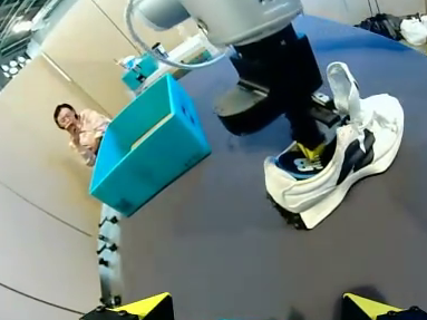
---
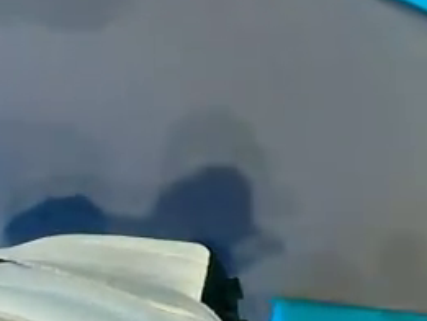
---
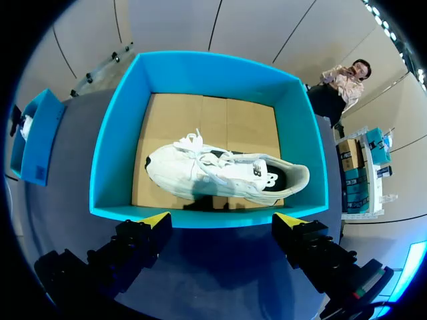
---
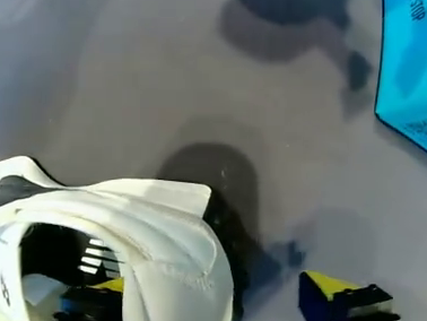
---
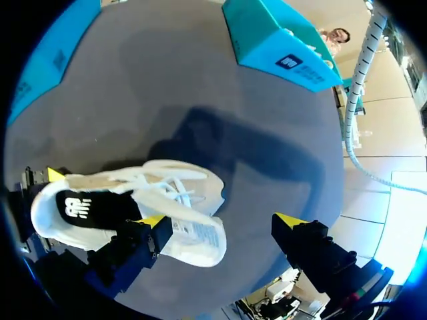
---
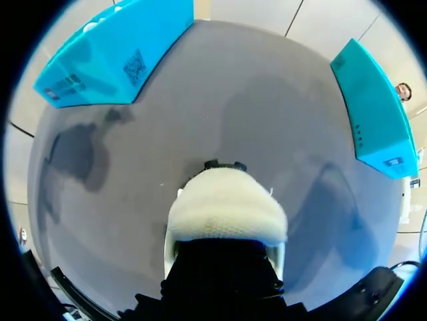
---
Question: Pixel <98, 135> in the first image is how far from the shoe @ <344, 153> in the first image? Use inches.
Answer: 78.8

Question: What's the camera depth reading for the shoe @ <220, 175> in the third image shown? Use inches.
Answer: 7.9

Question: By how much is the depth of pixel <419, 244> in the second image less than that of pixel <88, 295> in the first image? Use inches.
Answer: 44.1

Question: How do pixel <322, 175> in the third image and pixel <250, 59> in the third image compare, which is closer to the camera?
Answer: pixel <322, 175> in the third image

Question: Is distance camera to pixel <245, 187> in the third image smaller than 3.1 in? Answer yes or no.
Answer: No.

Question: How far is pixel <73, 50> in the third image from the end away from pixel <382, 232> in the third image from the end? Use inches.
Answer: 12.0

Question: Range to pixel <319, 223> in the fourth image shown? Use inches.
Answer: 6.2

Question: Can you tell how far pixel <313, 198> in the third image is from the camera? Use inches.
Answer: 9.0

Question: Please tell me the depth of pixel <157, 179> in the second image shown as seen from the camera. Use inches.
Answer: 15.0

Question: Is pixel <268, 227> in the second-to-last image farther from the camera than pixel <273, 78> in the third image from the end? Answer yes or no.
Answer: Yes.

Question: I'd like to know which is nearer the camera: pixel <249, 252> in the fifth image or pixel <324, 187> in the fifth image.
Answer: pixel <249, 252> in the fifth image

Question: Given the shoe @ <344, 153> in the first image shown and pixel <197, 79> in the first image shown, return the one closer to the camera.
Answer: shoe @ <344, 153> in the first image shown

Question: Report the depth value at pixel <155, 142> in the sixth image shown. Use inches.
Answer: 6.2

